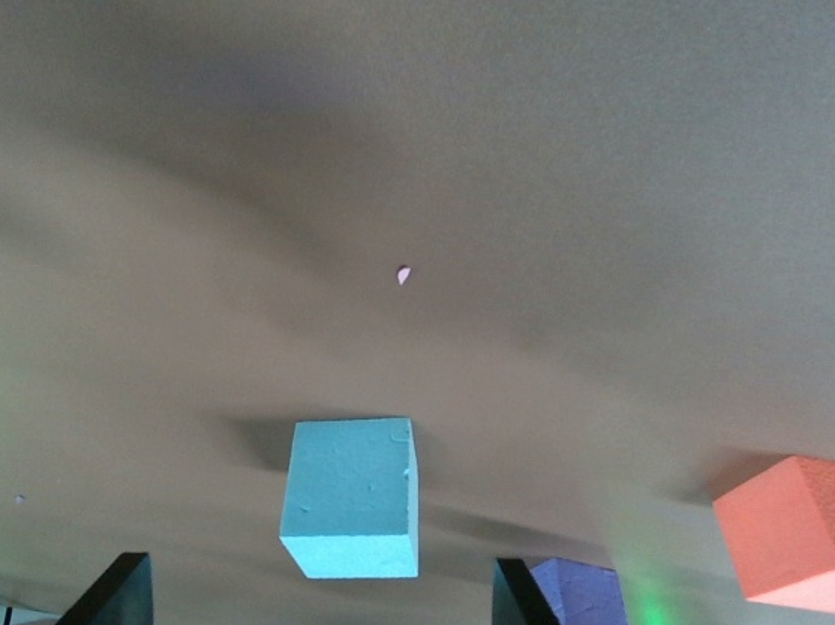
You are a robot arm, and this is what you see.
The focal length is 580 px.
Q: camera to the orange block at (777, 517) distance pls
I need it in centimeters. No need to be exact.
A: 30 cm or so.
Q: How should I move, left or right, to get my gripper in line with the orange block at (777, 517)?
A: Right, no doubt.
Q: what's the forward distance to the light blue block at (350, 510) from the fingertips along the gripper's pointing direction
I need it in centimeters. No need to be exact.
A: 10 cm ahead.
